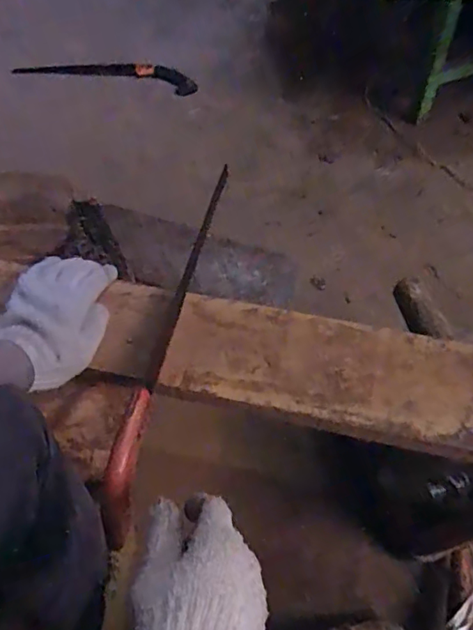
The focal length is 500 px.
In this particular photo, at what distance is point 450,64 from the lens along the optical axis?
1.278 meters

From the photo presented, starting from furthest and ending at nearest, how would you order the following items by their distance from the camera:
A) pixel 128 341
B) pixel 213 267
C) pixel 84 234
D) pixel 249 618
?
1. pixel 213 267
2. pixel 84 234
3. pixel 128 341
4. pixel 249 618

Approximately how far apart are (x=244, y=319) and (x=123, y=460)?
0.686 feet

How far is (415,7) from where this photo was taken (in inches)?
43.06

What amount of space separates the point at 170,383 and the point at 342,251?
75.7cm

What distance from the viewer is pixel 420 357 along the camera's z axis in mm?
554

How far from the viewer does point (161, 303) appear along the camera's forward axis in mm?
598

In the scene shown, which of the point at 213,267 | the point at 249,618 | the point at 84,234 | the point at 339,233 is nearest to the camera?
the point at 249,618

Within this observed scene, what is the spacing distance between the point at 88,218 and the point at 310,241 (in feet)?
2.110

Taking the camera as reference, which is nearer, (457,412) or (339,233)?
(457,412)

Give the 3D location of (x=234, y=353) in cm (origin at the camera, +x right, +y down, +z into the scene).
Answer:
(-0.3, 4.3, 56.1)

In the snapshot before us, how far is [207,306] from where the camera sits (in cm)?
59.8

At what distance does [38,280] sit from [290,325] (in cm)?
29.5

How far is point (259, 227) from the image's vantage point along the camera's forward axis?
4.076 feet

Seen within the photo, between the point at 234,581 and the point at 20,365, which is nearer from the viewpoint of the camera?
the point at 234,581

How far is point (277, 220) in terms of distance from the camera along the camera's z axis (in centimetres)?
125.1

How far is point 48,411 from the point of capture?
1.891 feet

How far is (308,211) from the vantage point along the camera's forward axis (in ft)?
4.079

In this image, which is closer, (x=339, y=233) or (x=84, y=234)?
(x=84, y=234)

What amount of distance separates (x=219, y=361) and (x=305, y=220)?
30.00 inches

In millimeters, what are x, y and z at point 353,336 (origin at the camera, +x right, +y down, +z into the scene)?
(133, 24, 569)

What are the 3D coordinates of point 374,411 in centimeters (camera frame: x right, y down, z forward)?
(14.4, 10.0, 52.1)

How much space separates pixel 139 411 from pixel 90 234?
0.312m
